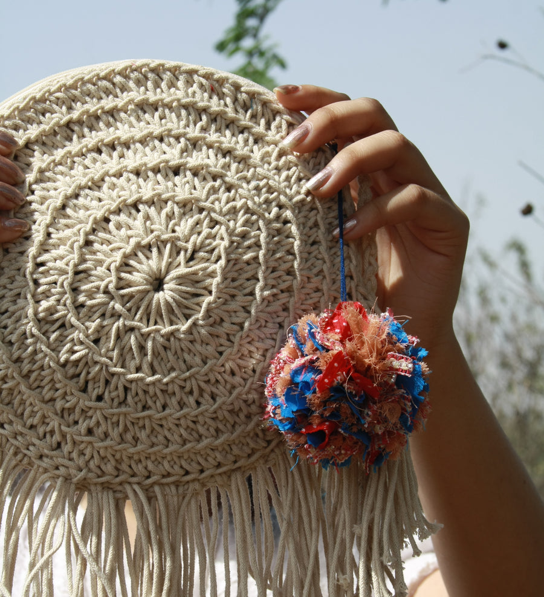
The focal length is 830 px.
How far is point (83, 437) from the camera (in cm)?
40.6
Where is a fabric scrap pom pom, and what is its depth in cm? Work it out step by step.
Location: (347, 387)
Edge pixels: (284, 435), (415, 337)
Apparent size = √((415 − 284)² + (435 − 337)²) = 164 px
Real size ≈ 7.5 cm
Distance = focal length × real size ÷ apparent size = 830 × 7.5 ÷ 164 = 38.0 cm
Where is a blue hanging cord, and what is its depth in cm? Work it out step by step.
Location: (341, 248)
Edge pixels: (340, 190), (344, 301)
Apparent size = √((344 − 340)² + (301 − 190)²) = 111 px
Real size ≈ 5.7 cm
Distance = focal length × real size ÷ apparent size = 830 × 5.7 ÷ 111 = 42.6 cm
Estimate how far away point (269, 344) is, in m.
0.421
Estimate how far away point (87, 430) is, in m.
0.409
